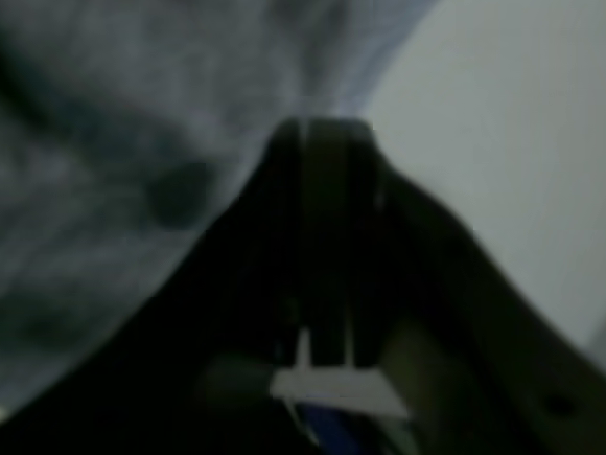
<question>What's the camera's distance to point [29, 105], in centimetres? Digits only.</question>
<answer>12.4</answer>
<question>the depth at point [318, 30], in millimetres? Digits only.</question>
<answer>143</answer>
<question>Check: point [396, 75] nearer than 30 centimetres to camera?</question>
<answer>yes</answer>
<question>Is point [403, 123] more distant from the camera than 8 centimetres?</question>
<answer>yes</answer>
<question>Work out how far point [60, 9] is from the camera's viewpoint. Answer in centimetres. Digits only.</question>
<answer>11.8</answer>
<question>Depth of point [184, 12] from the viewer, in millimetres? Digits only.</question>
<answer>129</answer>
